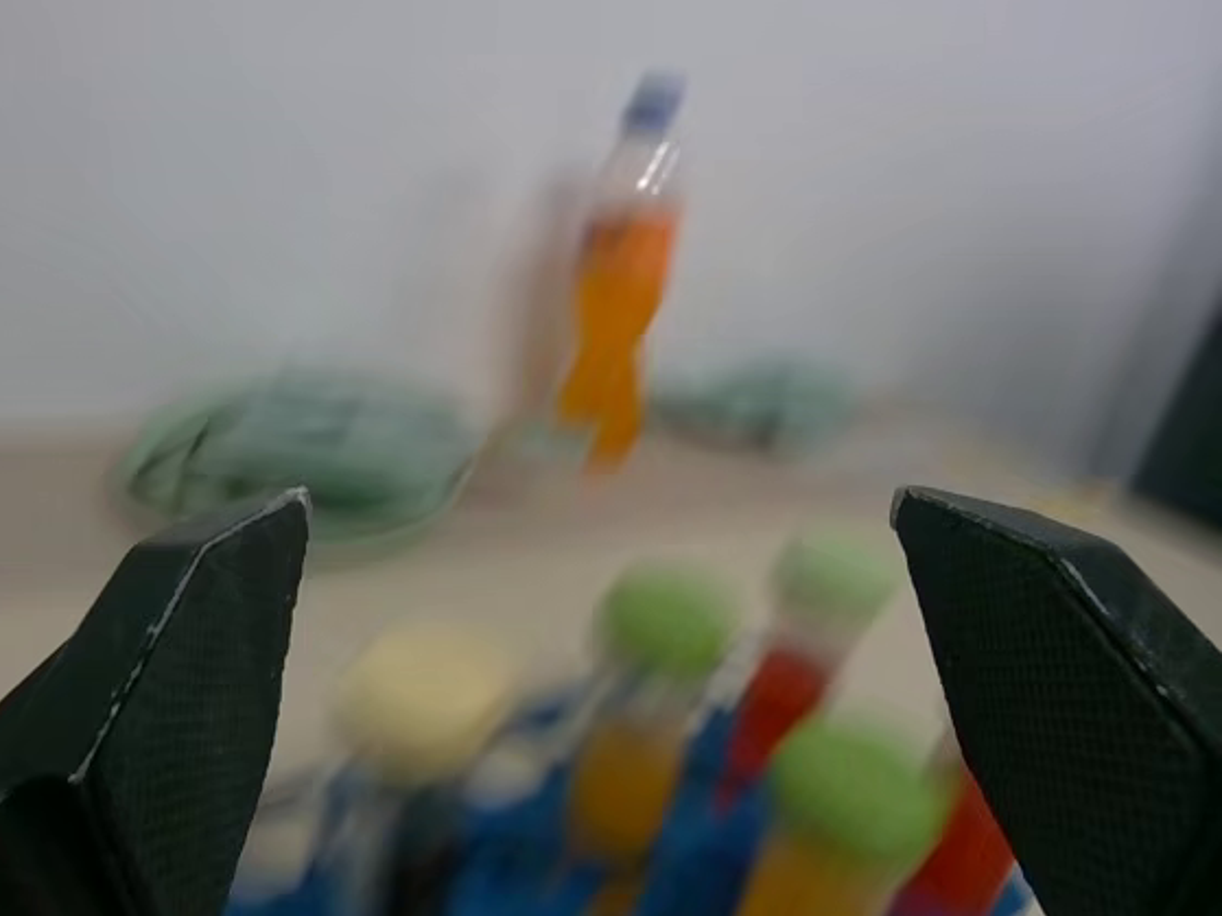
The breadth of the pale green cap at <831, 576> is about 0.033 m.
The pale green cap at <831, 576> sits 0.259 m from the camera.
